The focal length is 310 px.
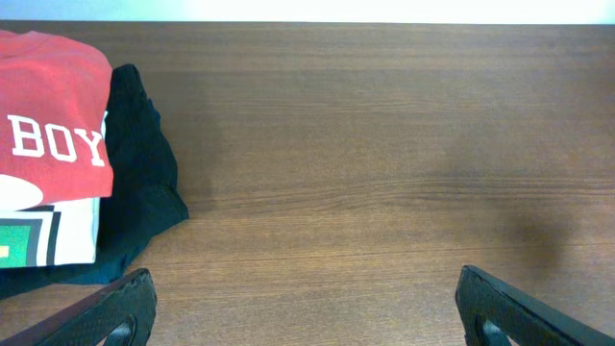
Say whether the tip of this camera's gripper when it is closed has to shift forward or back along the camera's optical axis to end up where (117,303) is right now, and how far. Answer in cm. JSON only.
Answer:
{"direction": "back", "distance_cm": 1.8}

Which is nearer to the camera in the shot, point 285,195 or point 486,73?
point 285,195

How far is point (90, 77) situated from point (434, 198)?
43.8 centimetres

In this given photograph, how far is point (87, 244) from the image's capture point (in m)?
0.287

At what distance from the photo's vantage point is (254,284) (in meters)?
0.355

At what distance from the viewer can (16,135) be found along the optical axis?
9.85 inches

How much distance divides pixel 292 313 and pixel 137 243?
0.185 meters

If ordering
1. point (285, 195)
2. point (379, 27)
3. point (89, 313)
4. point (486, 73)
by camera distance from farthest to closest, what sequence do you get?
point (379, 27) > point (486, 73) > point (285, 195) > point (89, 313)

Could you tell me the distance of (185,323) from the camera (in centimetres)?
32.8

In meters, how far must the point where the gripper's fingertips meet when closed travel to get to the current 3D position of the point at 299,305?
0.275

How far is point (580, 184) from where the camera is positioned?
1.512 ft

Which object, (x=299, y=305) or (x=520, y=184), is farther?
(x=520, y=184)

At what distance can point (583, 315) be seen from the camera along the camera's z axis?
0.361 meters

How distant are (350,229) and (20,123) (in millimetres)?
344

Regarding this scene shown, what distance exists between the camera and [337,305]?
0.349 meters

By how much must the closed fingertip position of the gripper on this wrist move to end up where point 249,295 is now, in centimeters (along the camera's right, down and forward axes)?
(-6.6, 10.2, 25.3)

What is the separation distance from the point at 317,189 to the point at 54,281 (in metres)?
0.302

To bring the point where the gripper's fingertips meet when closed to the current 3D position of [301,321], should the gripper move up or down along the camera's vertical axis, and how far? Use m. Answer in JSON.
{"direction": "down", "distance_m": 0.126}

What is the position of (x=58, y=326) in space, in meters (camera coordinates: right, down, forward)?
(-0.050, 0.030, 0.061)

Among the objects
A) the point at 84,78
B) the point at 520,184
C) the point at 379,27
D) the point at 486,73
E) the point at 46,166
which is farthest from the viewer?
the point at 379,27

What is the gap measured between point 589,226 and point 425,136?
0.250 meters

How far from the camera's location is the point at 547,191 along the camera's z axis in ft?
1.474

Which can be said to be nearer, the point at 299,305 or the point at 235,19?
the point at 299,305

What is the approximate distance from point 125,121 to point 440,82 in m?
0.507

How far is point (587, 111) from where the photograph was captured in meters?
0.548

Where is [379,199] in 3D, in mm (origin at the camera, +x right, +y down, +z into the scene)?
(95, 35, 425)

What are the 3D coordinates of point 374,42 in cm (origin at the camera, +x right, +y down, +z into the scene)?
(12.8, -25.6, 60.8)
